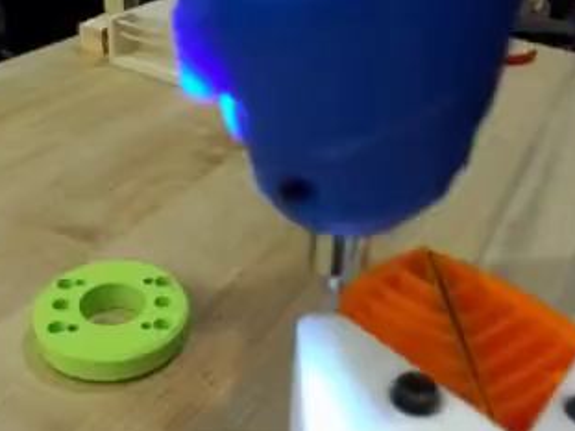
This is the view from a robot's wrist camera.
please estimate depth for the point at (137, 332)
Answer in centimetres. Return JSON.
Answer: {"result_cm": 36.8}
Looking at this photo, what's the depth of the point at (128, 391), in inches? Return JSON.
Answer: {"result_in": 14.1}
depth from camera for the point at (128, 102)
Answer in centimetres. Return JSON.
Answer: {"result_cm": 66.1}
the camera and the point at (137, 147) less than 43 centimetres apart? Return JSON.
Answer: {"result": false}
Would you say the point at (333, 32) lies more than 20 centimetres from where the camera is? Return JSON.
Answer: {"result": false}
